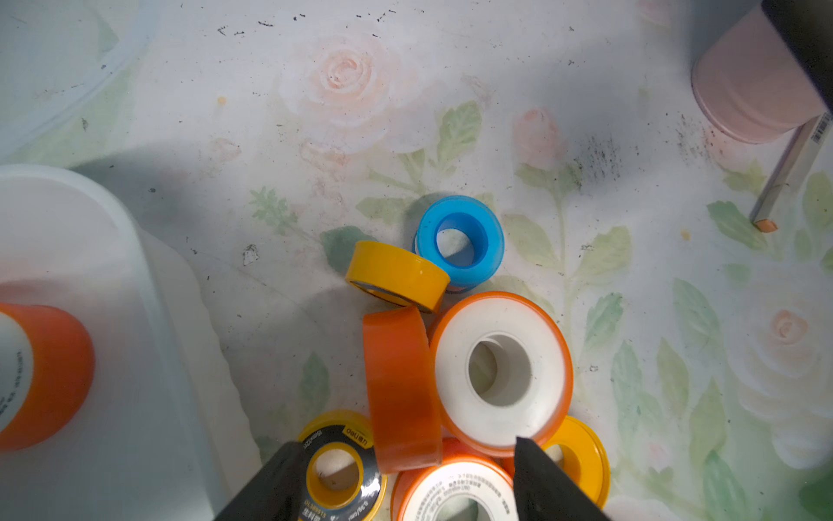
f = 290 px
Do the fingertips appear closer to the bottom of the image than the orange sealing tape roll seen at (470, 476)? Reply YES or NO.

NO

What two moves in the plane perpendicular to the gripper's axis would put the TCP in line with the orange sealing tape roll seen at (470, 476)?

right 3.3 centimetres, down 6.8 centimetres

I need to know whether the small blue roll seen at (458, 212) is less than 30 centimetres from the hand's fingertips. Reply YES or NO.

YES

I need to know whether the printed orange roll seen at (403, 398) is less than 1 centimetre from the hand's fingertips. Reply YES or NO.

NO

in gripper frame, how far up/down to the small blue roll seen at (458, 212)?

up 4.0 centimetres

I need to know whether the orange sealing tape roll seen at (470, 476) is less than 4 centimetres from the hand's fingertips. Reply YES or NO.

NO

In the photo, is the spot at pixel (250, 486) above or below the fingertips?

below

